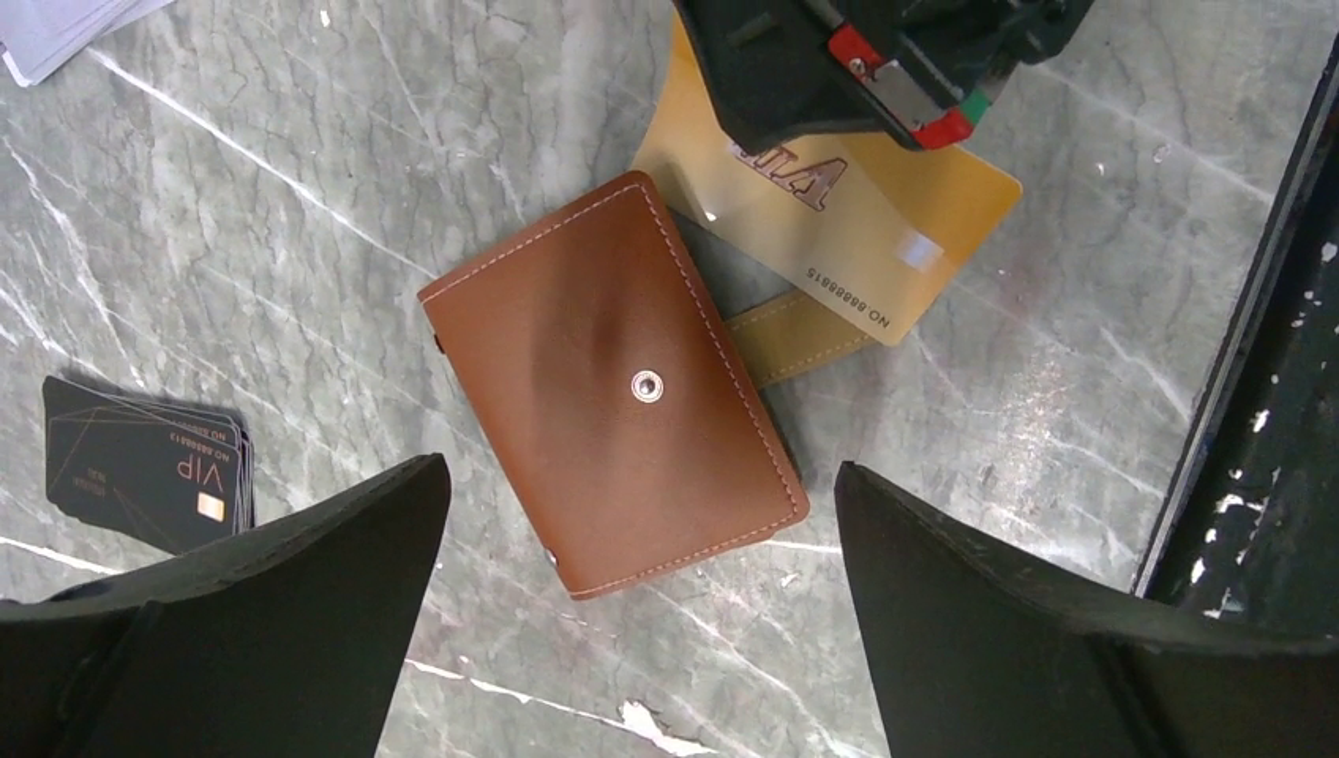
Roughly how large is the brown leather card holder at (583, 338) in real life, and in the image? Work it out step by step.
Real size ~ 10.3 cm
Opposite edges: (528, 229), (698, 559)
Size in pixels = sqrt((698 - 528)**2 + (559 - 229)**2) = 371 px
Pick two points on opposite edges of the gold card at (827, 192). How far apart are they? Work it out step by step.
Real size ~ 8.6 cm
Opposite edges: (660, 99), (959, 266)
Size in pixels = sqrt((959 - 660)**2 + (266 - 99)**2) = 342 px
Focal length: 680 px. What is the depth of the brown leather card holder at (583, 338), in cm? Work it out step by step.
Depth = focal length * real size / size in pixels = 680 * 10.3 / 371 = 18.9 cm
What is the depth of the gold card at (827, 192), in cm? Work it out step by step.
Depth = focal length * real size / size in pixels = 680 * 8.6 / 342 = 17.1 cm
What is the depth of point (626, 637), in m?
0.223
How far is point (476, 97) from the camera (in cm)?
19.1
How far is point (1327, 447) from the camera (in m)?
0.163
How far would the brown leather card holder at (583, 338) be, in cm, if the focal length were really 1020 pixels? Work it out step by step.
Depth = focal length * real size / size in pixels = 1020 * 10.3 / 371 = 28.3 cm
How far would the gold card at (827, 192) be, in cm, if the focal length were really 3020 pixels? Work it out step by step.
Depth = focal length * real size / size in pixels = 3020 * 8.6 / 342 = 75.9 cm
